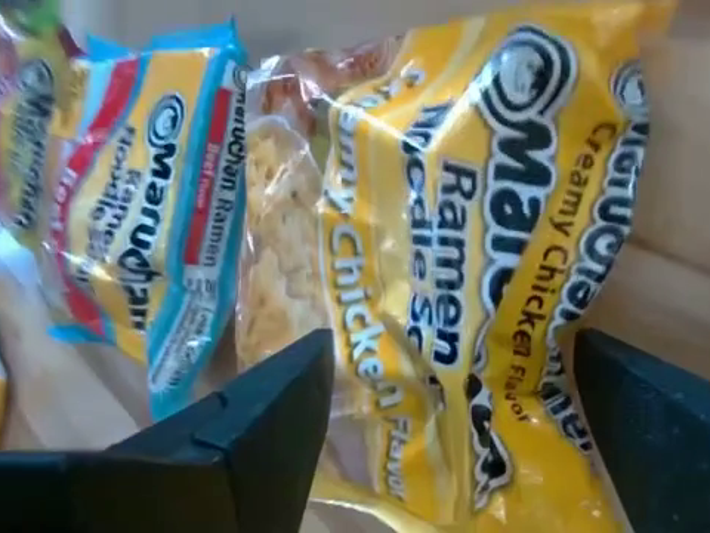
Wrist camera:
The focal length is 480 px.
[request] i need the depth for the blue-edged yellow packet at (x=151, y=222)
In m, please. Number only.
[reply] 0.183
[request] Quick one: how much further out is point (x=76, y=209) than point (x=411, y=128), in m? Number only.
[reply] 0.103
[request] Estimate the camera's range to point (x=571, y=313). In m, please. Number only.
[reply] 0.094
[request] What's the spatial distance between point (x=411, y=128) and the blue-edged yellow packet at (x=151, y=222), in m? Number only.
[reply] 0.121
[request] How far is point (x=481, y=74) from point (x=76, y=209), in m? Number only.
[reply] 0.174
